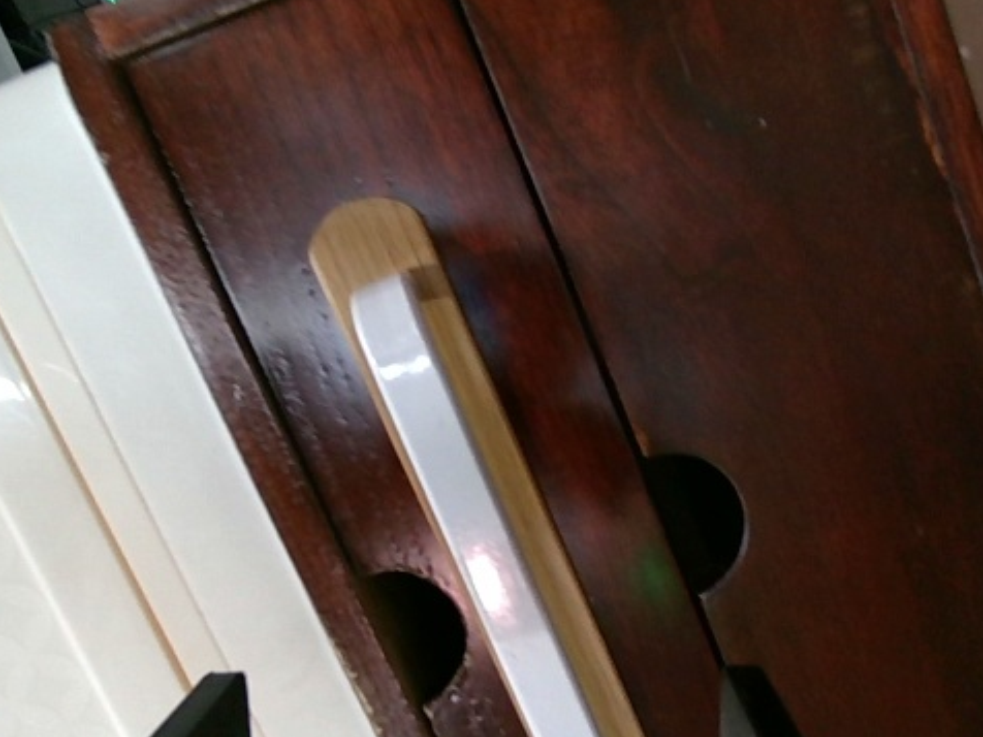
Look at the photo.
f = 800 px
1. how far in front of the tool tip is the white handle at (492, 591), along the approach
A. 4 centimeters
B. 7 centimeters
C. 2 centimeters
C
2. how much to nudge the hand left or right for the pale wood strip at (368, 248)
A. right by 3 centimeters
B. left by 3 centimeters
B
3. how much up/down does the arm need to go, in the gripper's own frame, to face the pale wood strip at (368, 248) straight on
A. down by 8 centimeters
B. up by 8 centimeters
B
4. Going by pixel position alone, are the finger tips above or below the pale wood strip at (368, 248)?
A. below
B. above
A
